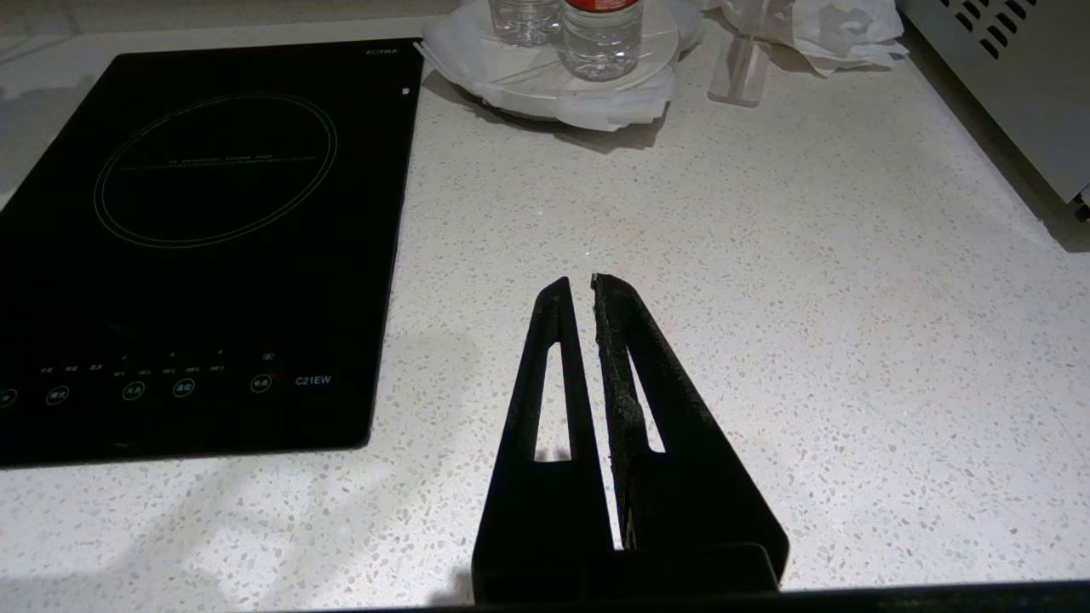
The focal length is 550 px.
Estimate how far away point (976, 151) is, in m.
0.44
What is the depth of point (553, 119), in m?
0.45
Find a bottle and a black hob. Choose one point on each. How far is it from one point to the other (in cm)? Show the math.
Bottle: pixel (615, 31), depth ~ 42.2 cm
Black hob: pixel (198, 218), depth ~ 41.3 cm
Difference across the image ~ 34.7 cm
Depth difference = 42.2 - 41.3 = 0.9 cm
Distance = sqrt(difference across the image**2 + depth difference**2) = sqrt(34.7**2 + 0.9**2) = 34.7 cm
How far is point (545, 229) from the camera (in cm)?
40.3
